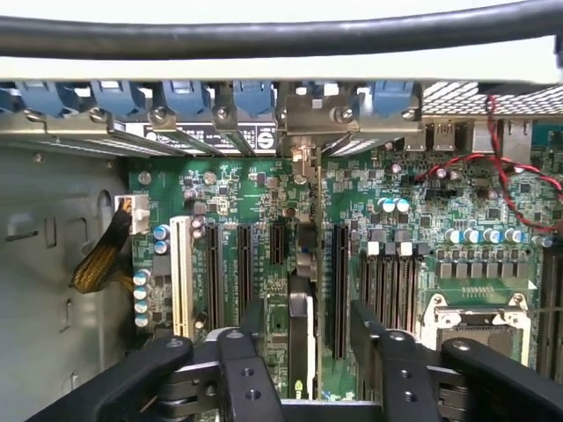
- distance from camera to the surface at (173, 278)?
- 21.5 cm
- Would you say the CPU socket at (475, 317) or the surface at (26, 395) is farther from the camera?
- the CPU socket at (475, 317)
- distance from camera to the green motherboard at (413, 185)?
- 22.5 cm
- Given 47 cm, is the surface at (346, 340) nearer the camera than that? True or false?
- true
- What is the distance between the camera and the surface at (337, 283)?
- 22.3 cm
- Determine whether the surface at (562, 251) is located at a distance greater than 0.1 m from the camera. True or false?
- true
